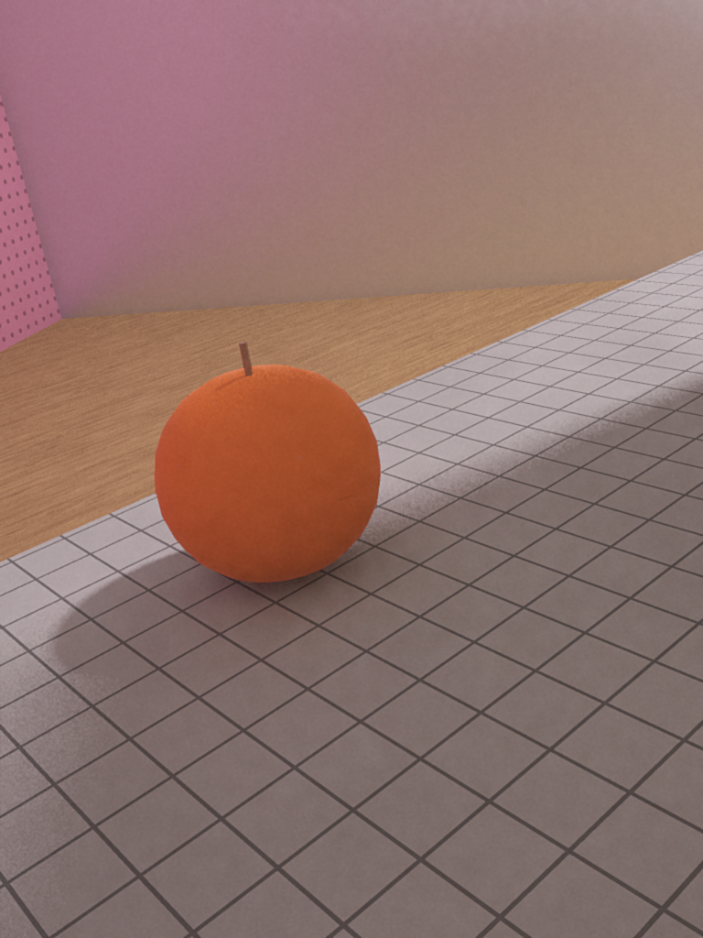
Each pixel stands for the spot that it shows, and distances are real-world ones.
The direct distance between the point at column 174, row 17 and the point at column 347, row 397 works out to 131 inches.
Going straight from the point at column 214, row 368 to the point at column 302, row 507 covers 105 inches.
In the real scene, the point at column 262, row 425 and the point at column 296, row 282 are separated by 129 inches, point to point.
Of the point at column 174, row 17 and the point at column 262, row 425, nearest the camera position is the point at column 262, row 425.
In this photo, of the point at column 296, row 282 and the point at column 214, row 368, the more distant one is the point at column 296, row 282.
